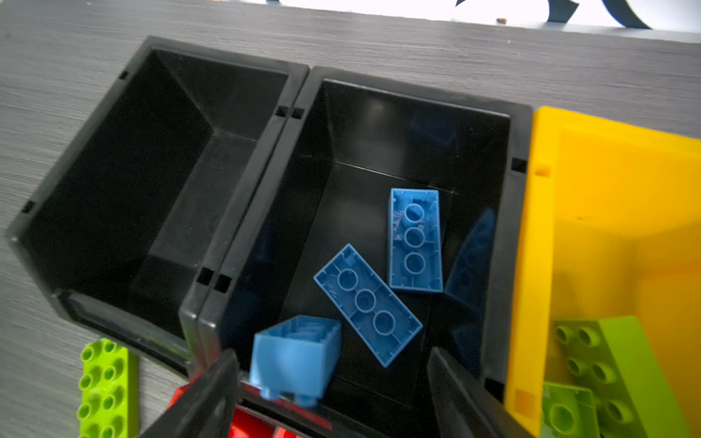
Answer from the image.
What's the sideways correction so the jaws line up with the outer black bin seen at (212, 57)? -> 3.1in to the left.
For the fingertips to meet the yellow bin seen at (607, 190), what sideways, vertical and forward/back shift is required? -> 6.2in to the right, 1.5in up and 2.7in forward.
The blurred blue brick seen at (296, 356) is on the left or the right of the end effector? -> Pretty sure it's left.
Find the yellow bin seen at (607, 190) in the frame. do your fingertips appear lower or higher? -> The fingertips are lower in the frame.
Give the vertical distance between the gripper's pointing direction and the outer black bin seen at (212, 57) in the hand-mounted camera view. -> Roughly 4.1in up.
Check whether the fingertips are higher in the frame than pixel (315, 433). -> Yes.
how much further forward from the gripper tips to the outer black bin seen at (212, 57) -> 5.0in more.
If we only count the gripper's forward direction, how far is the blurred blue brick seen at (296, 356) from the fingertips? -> It's 0.3in.
